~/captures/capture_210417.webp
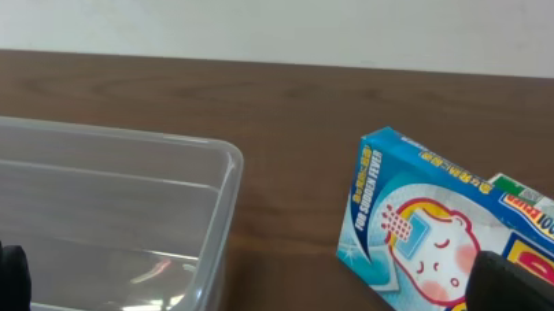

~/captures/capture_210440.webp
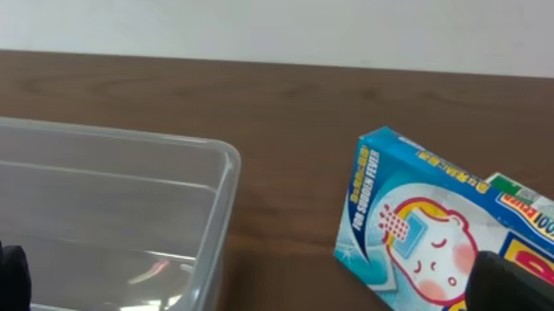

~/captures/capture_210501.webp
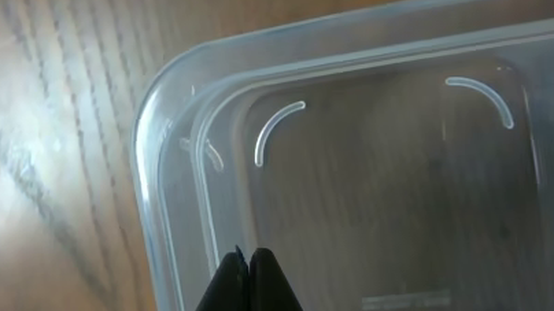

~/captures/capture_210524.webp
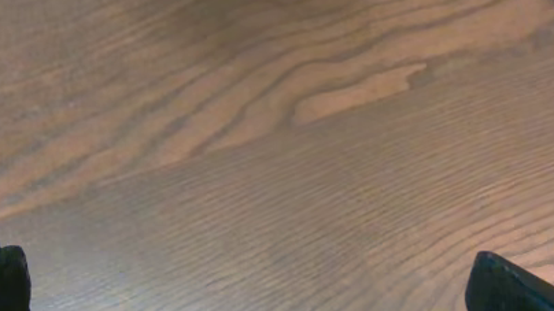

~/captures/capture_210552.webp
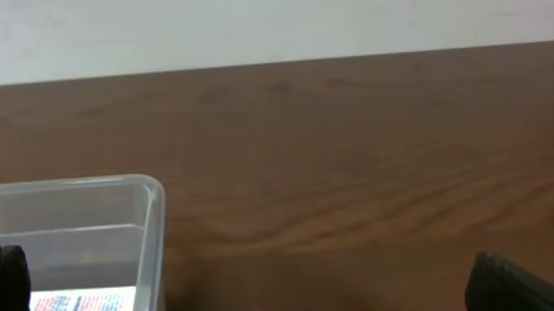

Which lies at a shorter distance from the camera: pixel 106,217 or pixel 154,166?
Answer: Pixel 106,217
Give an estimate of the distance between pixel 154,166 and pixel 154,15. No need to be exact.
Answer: Approximately 0.24 meters
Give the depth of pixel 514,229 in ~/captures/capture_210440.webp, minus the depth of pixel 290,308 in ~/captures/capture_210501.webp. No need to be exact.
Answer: 0.15 meters
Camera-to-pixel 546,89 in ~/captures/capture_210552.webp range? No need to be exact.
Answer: Approximately 0.54 meters
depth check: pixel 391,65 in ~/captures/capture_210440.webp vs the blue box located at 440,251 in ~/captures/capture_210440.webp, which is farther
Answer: Pixel 391,65 in ~/captures/capture_210440.webp
